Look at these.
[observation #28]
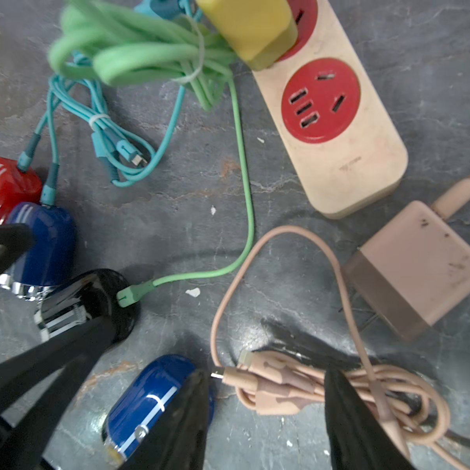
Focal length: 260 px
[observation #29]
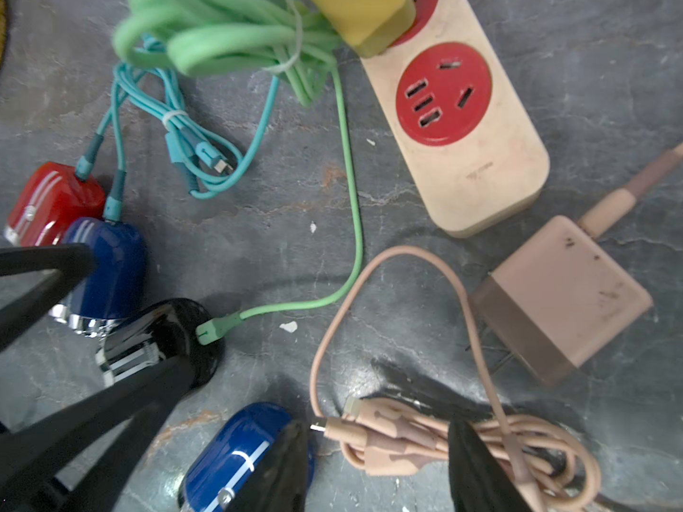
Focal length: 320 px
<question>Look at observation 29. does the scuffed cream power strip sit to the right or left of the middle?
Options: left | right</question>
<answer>right</answer>
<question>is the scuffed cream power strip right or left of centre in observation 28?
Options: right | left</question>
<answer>right</answer>
